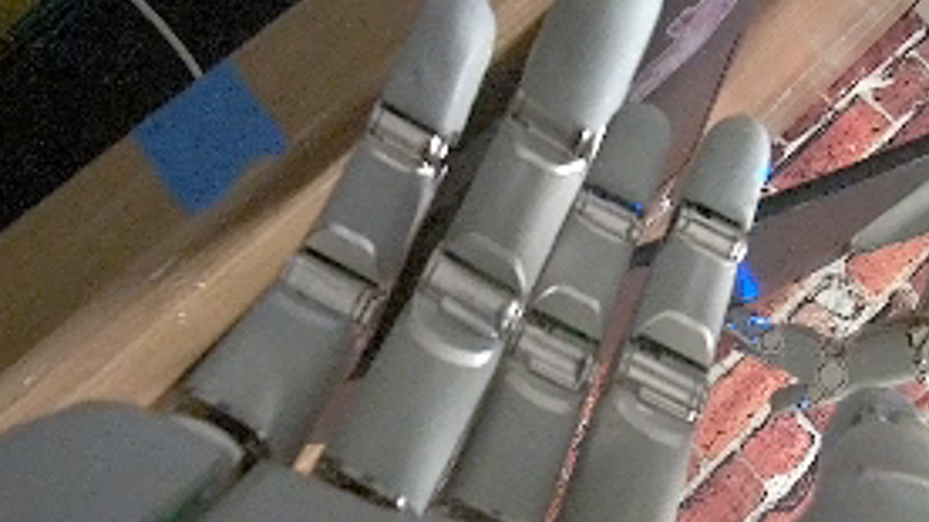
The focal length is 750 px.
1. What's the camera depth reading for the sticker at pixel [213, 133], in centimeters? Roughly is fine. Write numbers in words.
Fourteen centimetres
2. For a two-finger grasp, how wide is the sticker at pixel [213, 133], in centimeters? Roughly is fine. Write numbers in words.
Two centimetres
